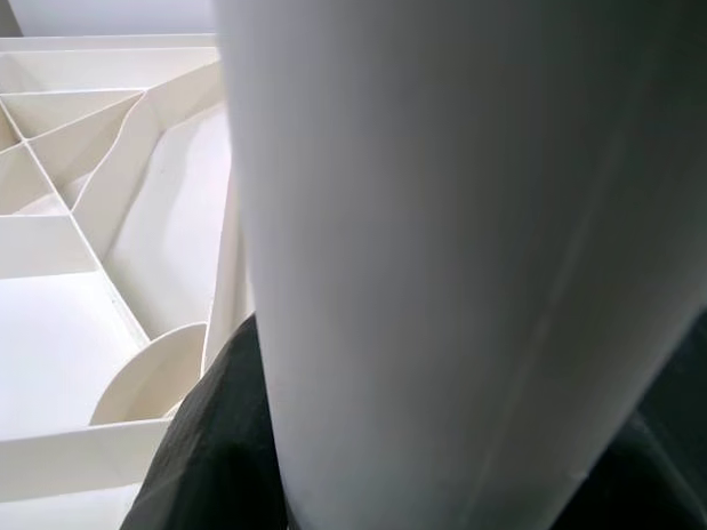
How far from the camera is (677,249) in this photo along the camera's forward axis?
51mm

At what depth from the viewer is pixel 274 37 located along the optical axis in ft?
0.153

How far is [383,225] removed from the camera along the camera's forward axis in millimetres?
49

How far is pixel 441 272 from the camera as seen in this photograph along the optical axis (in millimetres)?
49

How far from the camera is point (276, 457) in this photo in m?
0.062

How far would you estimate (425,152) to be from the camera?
44 mm

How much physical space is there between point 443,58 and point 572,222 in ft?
0.068

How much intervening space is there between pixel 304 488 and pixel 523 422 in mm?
30

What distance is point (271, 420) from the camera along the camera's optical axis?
0.062 m

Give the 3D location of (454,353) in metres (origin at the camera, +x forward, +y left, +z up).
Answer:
(0.054, -0.012, -0.010)

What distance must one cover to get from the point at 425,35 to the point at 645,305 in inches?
1.56

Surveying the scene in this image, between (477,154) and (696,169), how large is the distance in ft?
0.076

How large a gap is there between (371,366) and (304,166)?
0.084 feet

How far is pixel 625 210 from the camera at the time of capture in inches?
1.84

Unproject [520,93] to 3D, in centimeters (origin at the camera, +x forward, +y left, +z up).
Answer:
(4.0, -1.5, 1.5)

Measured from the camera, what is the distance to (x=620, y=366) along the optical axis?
5.9 cm

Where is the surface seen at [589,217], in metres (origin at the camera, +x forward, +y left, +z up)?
(0.047, -0.024, 0.005)
